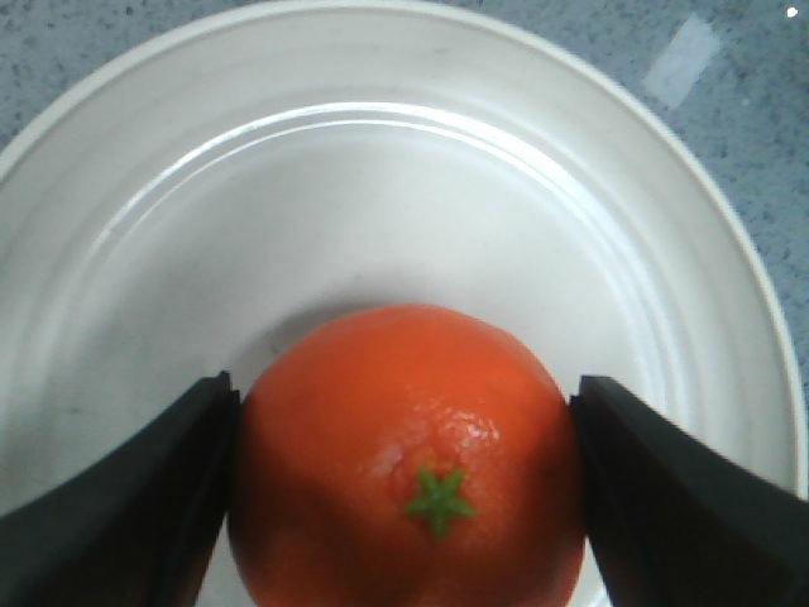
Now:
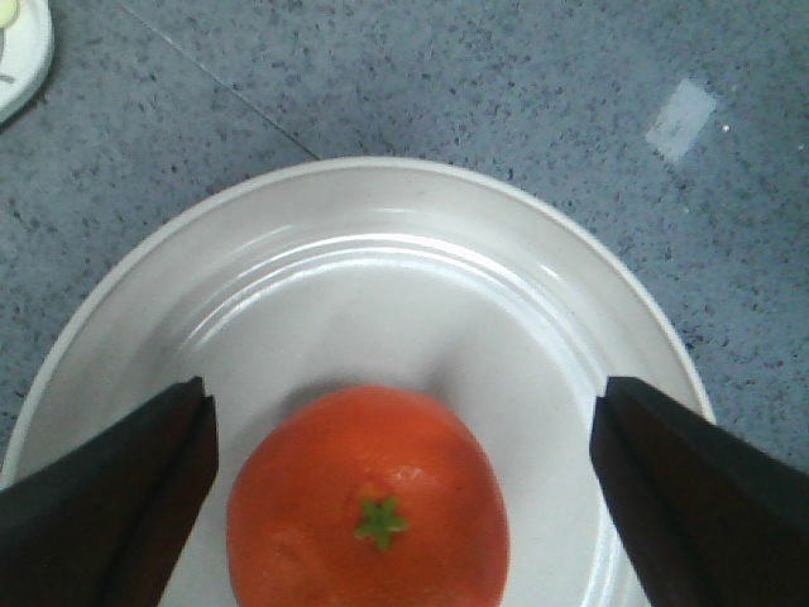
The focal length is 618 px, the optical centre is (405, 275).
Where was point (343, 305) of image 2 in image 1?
[338, 191]
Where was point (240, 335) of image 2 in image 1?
[211, 221]
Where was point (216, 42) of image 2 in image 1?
out of view
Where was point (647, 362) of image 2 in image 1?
[704, 270]
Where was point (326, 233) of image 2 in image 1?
[320, 97]
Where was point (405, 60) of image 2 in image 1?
out of view
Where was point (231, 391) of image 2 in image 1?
[200, 287]
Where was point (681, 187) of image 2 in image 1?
[745, 72]
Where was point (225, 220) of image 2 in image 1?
[190, 66]
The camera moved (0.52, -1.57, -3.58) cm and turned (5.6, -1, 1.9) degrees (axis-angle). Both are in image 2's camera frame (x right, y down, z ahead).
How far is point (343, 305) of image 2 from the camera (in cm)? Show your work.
Match in image 1: (338, 191)
Lens distortion: small
Without the rotation = (338, 191) rotated by (-5.6, 1, -1.9) degrees = (348, 254)
Shift in y = 254 − 305 = -51 px
Pixels from centre = 254 − 275 = -21 px
Depth = (focal length × move down − pixels from centre × move ahead) / shift = (618 × (-1.57) − (-21) × (-3.58)) / (-51) = (-970.26 − 75.18) / (-51) = -1045.44 / (-51) = 20.5 cm
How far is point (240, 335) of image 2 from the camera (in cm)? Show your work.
Match in image 1: (211, 221)
Lens distortion: small
Without the rotation = (211, 221) rotated by (-5.6, 1, -1.9) degrees = (223, 288)
Shift in y = 288 − 335 = -47 px
Pixels from centre = 288 − 275 = 13 px
Depth = (focal length × move down − pixels from centre × move ahead) / shift = (618 × (-1.57) − 13 × (-3.58)) / (-47) = (-970.26 − (-46.54)) / (-47) = -923.72 / (-47) = 19.7 cm
